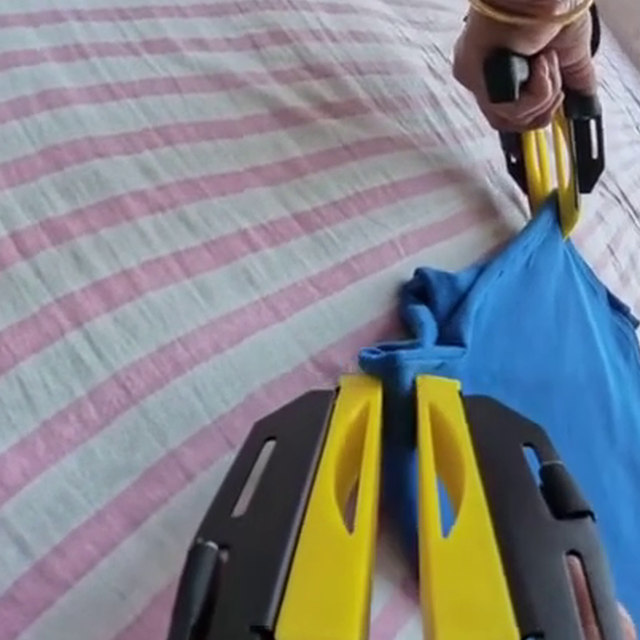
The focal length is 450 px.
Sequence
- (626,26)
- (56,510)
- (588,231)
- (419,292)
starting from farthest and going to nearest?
1. (626,26)
2. (588,231)
3. (419,292)
4. (56,510)

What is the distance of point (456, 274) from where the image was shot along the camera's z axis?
0.287 metres

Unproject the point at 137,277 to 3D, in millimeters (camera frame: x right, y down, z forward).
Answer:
(-85, -21, 204)

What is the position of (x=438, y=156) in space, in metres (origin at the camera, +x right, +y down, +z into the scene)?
(0.096, -0.141, 0.364)

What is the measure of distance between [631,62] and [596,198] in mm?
1406

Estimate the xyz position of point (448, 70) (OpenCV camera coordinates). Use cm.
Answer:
(12.9, -28.0, 44.7)

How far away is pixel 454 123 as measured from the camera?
401mm

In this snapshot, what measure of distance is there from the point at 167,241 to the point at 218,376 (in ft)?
0.237

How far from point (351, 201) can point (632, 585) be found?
370 millimetres

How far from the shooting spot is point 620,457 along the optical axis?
31.0 centimetres

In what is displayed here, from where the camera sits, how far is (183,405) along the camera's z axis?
0.191 metres

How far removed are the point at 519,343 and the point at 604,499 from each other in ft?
0.479

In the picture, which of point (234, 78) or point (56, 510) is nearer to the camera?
point (56, 510)

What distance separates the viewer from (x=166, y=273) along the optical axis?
21.2cm

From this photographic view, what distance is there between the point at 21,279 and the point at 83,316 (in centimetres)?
3.3

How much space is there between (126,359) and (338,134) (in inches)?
8.46

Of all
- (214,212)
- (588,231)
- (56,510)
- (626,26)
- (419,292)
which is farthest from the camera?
(626,26)

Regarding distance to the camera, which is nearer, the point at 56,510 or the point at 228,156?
the point at 56,510

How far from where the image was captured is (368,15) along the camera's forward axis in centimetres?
40.4

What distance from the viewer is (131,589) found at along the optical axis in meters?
0.146

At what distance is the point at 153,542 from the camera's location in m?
0.159

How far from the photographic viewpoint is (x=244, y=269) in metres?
0.235

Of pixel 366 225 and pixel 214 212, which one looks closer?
pixel 214 212
